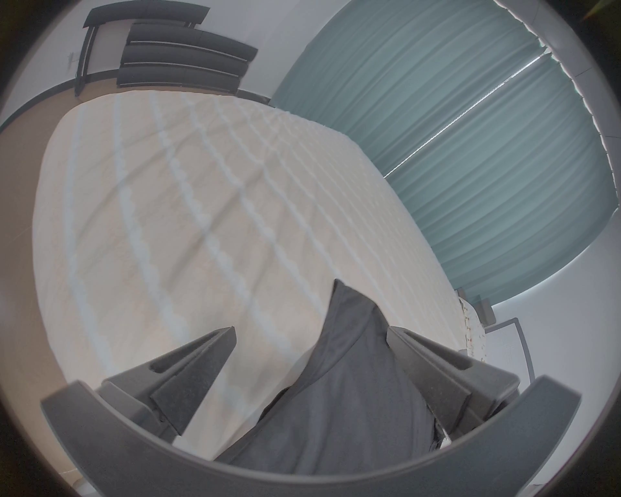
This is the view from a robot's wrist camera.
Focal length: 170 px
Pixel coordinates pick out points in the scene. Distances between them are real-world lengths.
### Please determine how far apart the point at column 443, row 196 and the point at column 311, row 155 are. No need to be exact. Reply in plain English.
Around 133 centimetres.

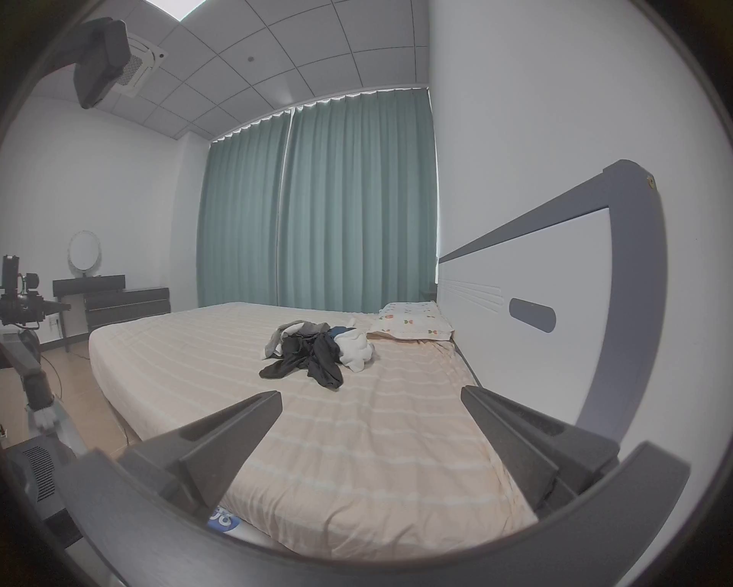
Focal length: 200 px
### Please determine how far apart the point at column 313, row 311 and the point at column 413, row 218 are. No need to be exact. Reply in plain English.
Around 127 centimetres.

